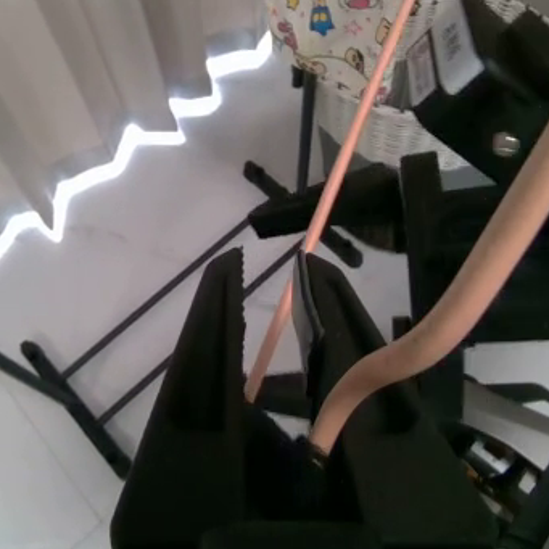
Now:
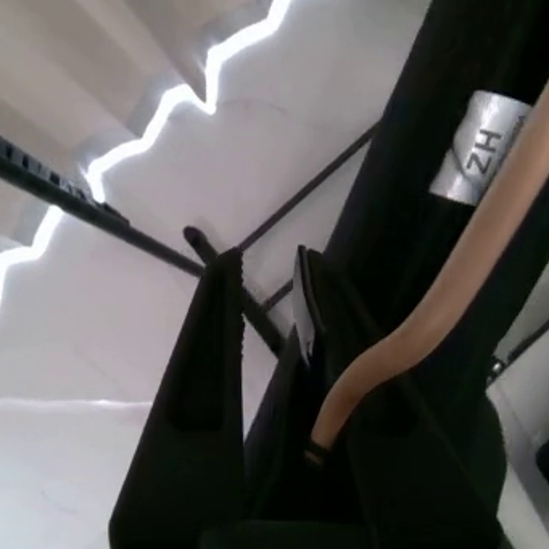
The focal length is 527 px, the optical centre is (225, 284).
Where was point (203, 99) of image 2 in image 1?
[50, 226]
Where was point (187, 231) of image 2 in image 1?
[25, 345]
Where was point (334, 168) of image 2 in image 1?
[173, 286]
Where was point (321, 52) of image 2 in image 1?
[158, 193]
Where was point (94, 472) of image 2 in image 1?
out of view
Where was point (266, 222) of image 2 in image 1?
[105, 340]
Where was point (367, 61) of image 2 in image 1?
[198, 205]
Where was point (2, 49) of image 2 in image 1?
out of view
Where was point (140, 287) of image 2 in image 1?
out of view
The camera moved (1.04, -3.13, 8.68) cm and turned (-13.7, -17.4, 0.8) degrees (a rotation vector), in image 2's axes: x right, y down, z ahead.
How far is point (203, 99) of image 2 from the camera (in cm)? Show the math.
Same point in image 1: (50, 226)
Lens distortion: small
With the camera's turn undone = (50, 226) rotated by (13.7, 17.4, -0.8) degrees = (210, 100)
Disparity in x = 210 − 203 = 7 px, too small to triangulate
Depth ≈ 131.4 cm
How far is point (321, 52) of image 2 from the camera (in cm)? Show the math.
Same point in image 1: (158, 193)
Lens distortion: small
With the camera's turn undone = (158, 193) rotated by (13.7, 17.4, -0.8) degrees = (319, 53)
Disparity in x = 319 − 321 = -2 px, too small to triangulate
Depth ≈ 123.8 cm
